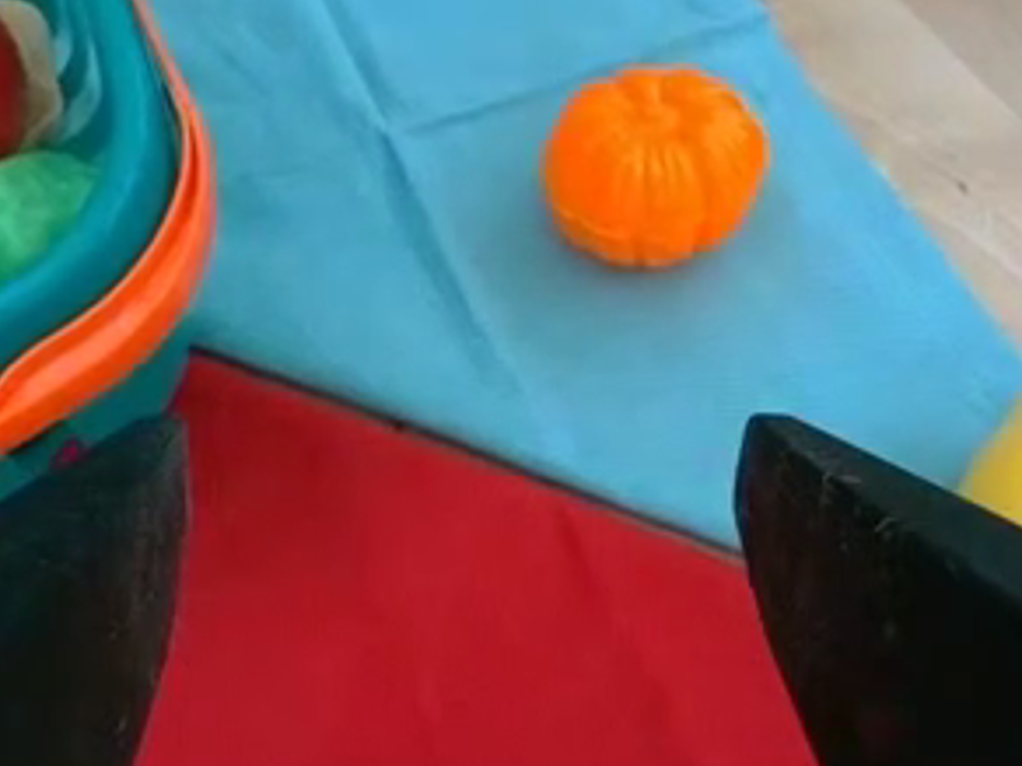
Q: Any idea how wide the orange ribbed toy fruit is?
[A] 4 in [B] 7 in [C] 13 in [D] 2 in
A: D
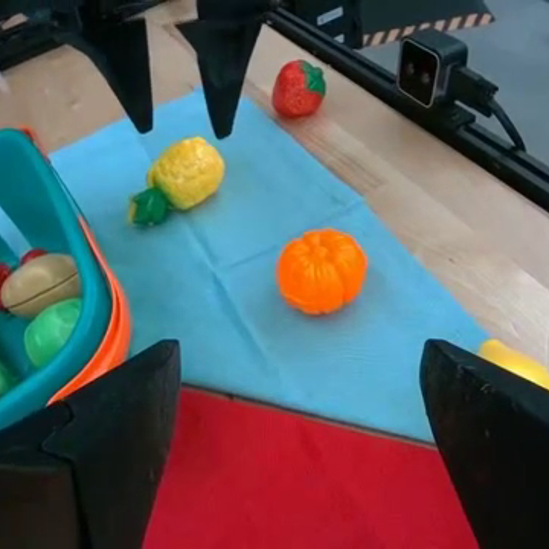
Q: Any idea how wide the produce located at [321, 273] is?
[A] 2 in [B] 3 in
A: A
